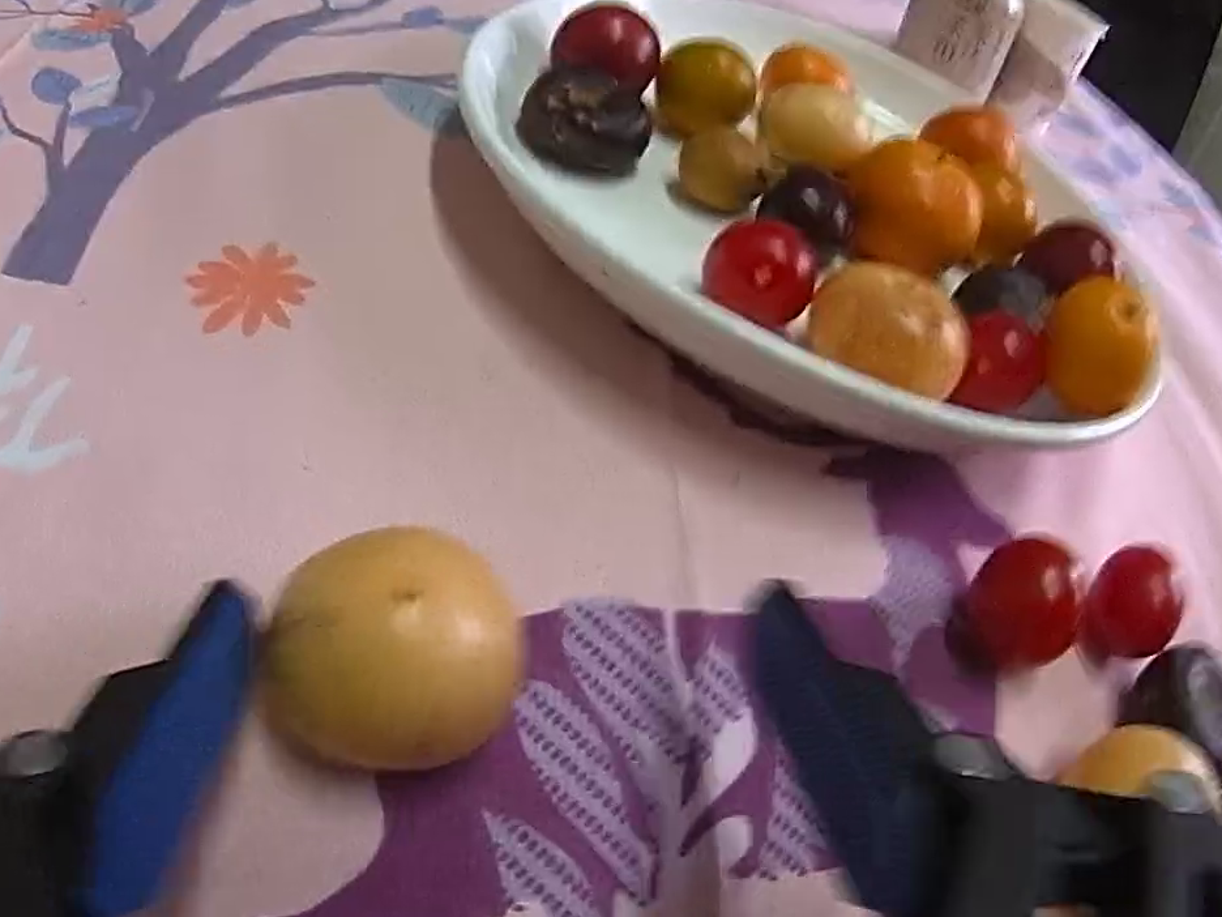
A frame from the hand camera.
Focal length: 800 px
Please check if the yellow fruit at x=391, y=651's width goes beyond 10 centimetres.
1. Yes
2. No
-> 2
